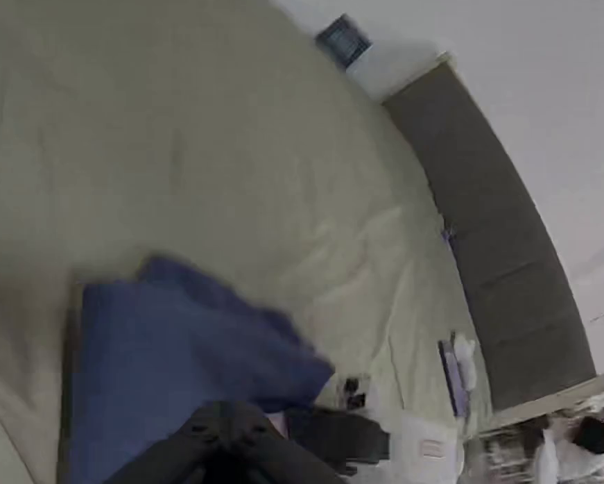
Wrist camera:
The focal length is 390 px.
The camera's distance to the point at (541, 285) is greater than its distance to the point at (192, 75) by 476 mm.
The point at (410, 434) has a depth from the camera of 316 mm.
Going straight from the point at (192, 75) to the point at (433, 282) covers 649 mm.
Of the point at (433, 282) and the point at (420, 191), the one farther from the camera is the point at (420, 191).
Looking through the camera, the point at (399, 64) is about 1365 mm away.
The distance between the camera and the point at (485, 264) comes out to 994 mm.
